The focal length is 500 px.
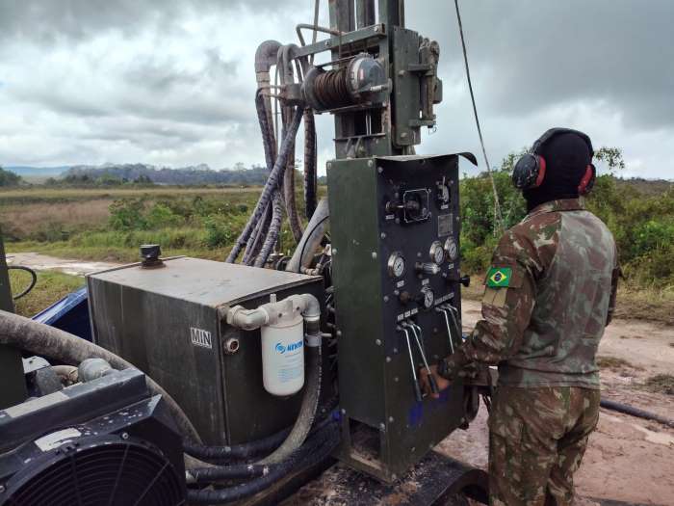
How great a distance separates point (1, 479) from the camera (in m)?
1.13

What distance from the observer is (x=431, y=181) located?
7.24 feet

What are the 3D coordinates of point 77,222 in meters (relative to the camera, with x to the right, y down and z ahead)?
(-12.96, -1.54, 24.92)

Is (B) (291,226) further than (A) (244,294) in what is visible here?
Yes

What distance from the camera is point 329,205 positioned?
80.3 inches

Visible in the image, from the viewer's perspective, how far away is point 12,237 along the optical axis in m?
22.2

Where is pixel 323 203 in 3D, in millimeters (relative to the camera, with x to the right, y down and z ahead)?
(-77, -270, 2746)

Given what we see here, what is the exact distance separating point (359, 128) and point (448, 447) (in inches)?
80.5

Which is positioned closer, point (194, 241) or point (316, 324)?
point (316, 324)

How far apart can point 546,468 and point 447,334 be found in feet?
2.26

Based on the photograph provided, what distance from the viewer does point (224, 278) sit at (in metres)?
2.37

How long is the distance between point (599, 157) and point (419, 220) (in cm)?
892

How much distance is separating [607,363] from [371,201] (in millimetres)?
4035

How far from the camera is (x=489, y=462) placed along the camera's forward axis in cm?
231

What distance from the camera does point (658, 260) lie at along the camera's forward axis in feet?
23.8

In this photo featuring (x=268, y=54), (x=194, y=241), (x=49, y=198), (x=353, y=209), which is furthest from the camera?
(x=49, y=198)

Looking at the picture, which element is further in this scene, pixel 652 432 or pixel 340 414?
pixel 652 432

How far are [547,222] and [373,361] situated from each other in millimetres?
913

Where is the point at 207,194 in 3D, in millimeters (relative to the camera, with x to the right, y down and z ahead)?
(-10846, -4919, 41781)

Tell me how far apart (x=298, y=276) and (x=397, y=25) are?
1415 millimetres

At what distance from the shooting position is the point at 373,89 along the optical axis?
248 cm

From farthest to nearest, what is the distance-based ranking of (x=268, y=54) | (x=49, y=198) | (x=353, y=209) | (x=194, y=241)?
1. (x=49, y=198)
2. (x=194, y=241)
3. (x=268, y=54)
4. (x=353, y=209)

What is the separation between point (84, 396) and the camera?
4.39 ft
